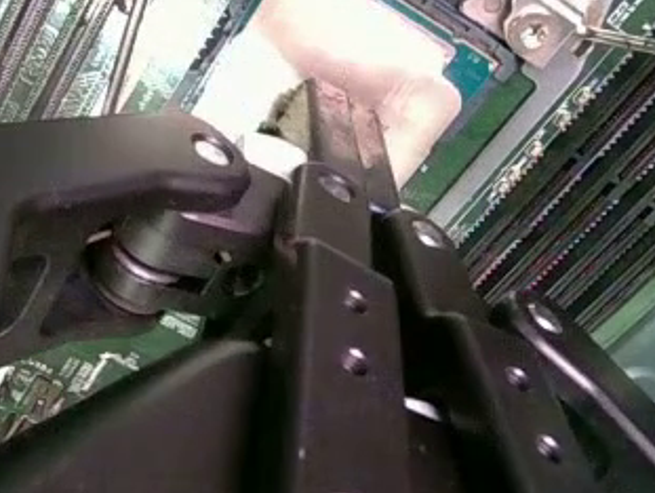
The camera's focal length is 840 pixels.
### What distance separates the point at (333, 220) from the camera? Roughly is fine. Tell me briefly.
The point at (333, 220) is at a depth of 4 inches.

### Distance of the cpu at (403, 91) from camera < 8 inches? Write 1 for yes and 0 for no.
1

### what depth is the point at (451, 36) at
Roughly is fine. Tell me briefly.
The point at (451, 36) has a depth from the camera of 6 inches.

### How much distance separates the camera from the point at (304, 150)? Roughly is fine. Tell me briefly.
From the lens, the point at (304, 150) is about 5 inches away.

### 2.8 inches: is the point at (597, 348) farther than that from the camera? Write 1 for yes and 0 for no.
1

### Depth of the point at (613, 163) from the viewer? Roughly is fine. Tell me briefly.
Along the camera's viewing axis, the point at (613, 163) is 7 inches out.

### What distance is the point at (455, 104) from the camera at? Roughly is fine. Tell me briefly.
The camera is separated from the point at (455, 104) by 6 inches.

